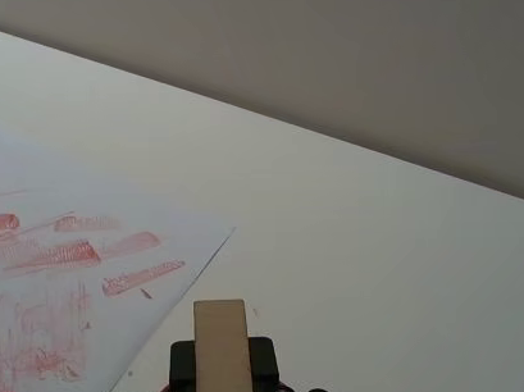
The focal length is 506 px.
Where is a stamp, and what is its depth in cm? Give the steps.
Location: (222, 359)
Edges: (196, 381), (253, 377)
Size in the image = sqrt((253 - 196)^2 + (381 - 377)^2) = 57 px
Physical size: about 1.7 cm
Distance = focal length * physical size / size in the image = 506 * 1.7 / 57 = 15.1 cm
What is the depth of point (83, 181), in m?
0.28
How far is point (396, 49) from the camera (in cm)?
32.2
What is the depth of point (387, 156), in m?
0.33
